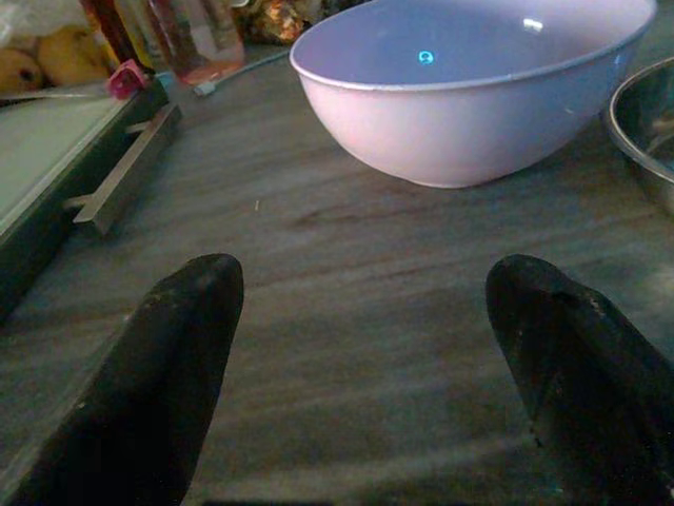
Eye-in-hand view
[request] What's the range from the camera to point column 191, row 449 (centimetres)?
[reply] 7.0 centimetres
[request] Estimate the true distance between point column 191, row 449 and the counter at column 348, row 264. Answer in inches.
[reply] 4.0 inches
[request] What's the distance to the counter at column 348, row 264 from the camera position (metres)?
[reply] 0.165 metres
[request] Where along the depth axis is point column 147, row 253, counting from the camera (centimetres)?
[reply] 19.4 centimetres
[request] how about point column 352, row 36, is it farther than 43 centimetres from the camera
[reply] no
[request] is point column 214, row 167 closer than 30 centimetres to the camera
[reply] yes
